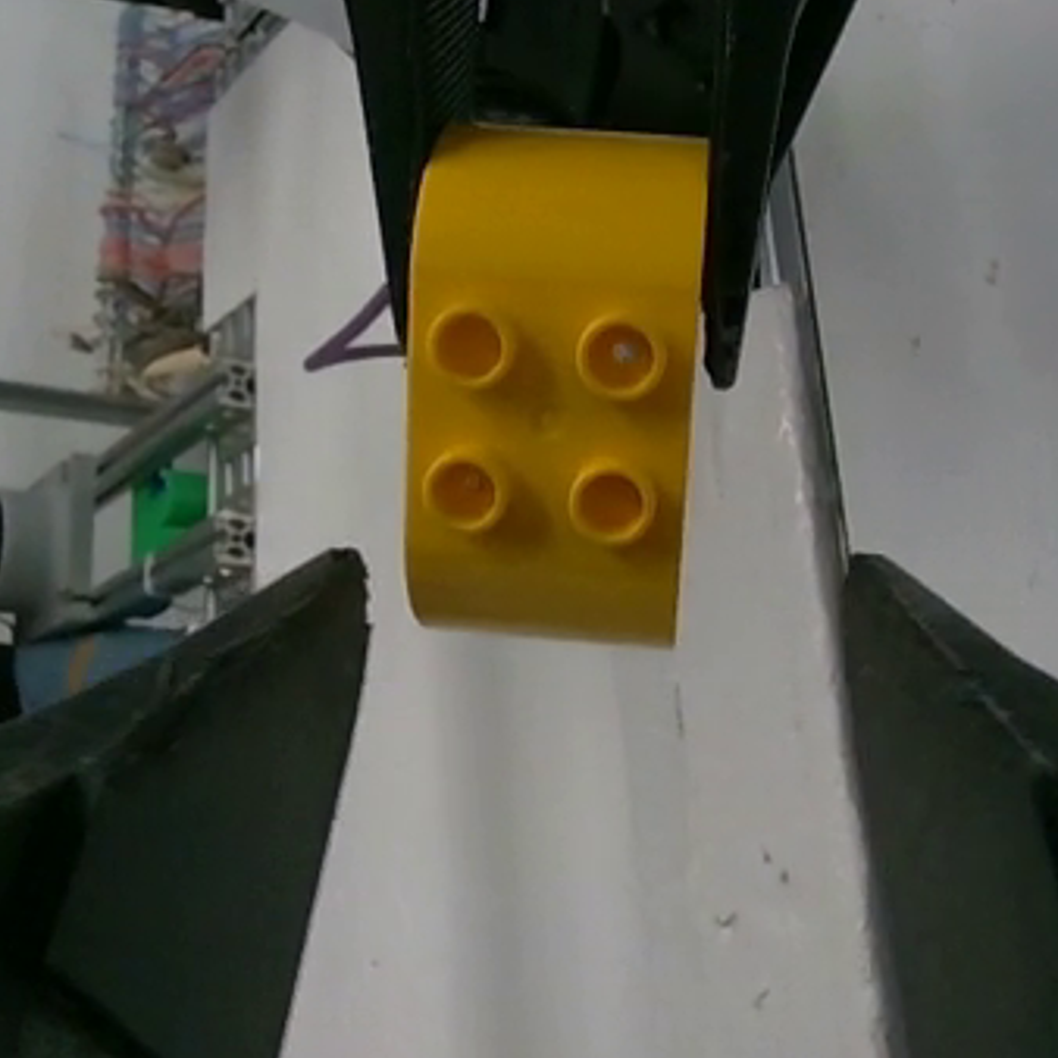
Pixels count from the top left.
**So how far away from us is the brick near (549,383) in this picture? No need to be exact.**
Approx. 13 centimeters.

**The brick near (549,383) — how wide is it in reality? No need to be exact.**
Approx. 3 centimeters.

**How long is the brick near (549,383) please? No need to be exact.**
Approx. 6 centimeters.

